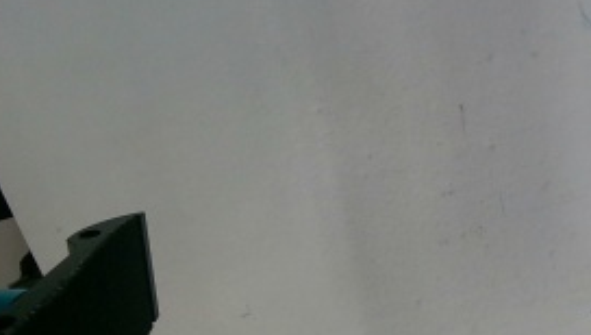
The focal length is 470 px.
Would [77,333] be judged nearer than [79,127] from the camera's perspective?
Yes

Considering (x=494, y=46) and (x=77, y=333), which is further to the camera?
(x=494, y=46)

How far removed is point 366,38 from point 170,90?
0.098m

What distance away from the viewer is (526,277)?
0.257m

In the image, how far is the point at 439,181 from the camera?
24.5 centimetres

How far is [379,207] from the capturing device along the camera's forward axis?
249 mm

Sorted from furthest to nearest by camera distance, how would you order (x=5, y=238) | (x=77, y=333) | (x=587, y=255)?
(x=5, y=238), (x=587, y=255), (x=77, y=333)

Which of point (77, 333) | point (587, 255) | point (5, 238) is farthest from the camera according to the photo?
point (5, 238)

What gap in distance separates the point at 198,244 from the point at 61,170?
0.079 m

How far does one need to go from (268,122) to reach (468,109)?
0.101 meters

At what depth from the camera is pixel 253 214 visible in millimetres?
252

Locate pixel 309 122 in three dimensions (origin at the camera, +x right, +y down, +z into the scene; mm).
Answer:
(7, -22, 240)

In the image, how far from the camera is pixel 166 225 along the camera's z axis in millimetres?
254

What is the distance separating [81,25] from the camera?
232 millimetres

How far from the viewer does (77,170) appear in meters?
0.248

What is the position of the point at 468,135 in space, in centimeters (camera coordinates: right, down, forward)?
(8.9, -1.6, 24.0)

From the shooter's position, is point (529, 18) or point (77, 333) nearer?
point (77, 333)

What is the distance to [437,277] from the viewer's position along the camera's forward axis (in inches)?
10.17

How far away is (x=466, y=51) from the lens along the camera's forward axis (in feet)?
0.755

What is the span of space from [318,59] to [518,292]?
0.172m

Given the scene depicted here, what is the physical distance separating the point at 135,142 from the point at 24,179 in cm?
6.2

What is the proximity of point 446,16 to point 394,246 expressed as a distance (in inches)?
4.73

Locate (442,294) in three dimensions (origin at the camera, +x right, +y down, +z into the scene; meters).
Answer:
(0.084, 0.072, 0.261)
